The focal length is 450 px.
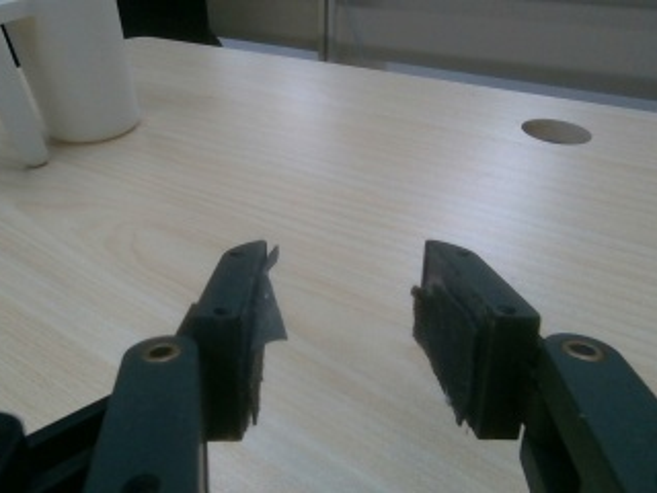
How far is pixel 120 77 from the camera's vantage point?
316 millimetres

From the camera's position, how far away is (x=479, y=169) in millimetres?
302

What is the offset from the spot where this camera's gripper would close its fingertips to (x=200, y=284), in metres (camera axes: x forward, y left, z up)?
(0.093, 0.063, -0.011)

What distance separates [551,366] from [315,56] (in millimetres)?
1707

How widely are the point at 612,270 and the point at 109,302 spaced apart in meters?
0.24

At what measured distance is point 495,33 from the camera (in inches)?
56.59

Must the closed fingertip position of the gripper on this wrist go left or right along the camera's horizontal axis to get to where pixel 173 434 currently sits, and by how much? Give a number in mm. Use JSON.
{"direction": "left", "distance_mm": 21}

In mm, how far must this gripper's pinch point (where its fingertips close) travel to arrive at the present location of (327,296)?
90

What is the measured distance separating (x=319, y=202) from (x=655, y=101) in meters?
1.49

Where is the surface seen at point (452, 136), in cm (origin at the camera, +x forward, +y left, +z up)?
(34.4, -9.4, 8.3)

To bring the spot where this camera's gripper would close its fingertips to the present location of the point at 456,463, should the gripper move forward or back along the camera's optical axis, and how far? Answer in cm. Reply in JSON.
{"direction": "forward", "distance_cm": 3.1}

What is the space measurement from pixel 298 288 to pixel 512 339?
5.56 inches

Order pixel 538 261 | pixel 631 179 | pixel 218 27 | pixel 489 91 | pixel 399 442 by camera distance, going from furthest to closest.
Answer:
1. pixel 218 27
2. pixel 489 91
3. pixel 631 179
4. pixel 538 261
5. pixel 399 442

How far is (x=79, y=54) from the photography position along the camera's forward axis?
11.32 inches

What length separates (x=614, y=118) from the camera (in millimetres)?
377

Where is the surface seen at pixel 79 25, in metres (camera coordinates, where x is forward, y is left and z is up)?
(0.279, 0.162, 0.143)

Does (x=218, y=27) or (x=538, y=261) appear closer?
(x=538, y=261)

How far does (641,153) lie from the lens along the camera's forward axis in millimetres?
326

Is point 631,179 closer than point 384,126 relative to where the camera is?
Yes

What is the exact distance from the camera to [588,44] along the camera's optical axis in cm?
133.5

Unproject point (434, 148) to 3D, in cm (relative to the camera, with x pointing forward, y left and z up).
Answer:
(32.6, -7.6, 7.0)

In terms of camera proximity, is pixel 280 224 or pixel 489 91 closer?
pixel 280 224

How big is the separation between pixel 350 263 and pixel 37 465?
17.1 cm

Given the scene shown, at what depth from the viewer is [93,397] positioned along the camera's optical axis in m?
0.16

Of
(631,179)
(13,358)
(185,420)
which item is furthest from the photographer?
(631,179)

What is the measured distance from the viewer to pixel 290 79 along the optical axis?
1.476 feet

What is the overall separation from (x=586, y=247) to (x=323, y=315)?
0.14 m
